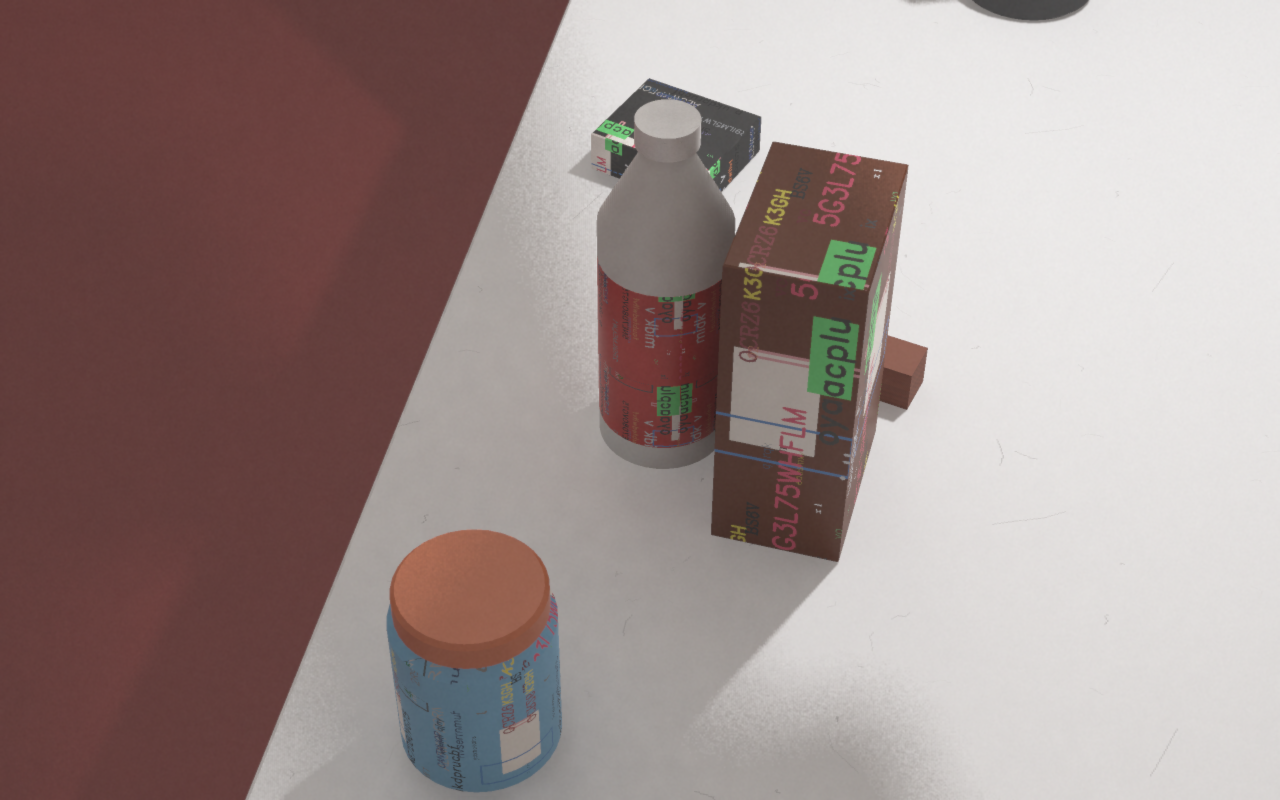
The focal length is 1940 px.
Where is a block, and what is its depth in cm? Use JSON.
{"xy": [902, 372], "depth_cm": 98.9}
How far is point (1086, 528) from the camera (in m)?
0.944
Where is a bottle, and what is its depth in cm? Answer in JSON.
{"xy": [661, 294], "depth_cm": 89.3}
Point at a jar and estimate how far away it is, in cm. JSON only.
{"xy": [475, 660], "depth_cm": 76.8}
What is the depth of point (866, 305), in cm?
81.4
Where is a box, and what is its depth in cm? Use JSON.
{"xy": [804, 347], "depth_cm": 84.0}
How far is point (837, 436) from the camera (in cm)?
87.0
